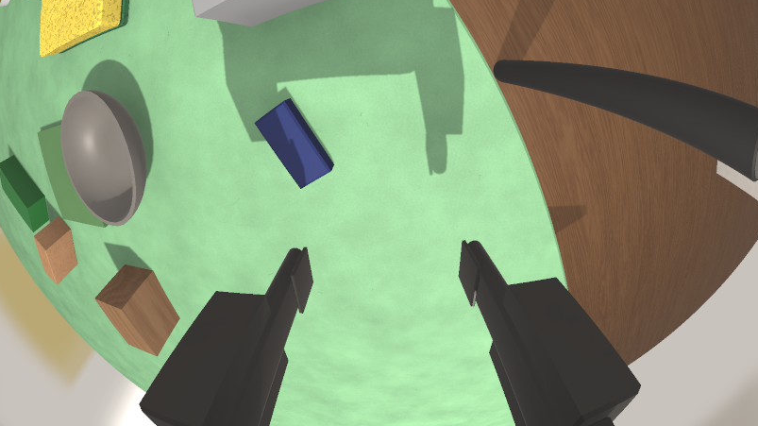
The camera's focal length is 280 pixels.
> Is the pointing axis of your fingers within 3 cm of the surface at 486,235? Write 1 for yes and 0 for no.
0
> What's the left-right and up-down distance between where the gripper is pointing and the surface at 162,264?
left by 18.7 cm; down by 5.4 cm
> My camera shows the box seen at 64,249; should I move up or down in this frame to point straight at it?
down
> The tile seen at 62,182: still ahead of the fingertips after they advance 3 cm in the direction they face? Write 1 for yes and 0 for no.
1
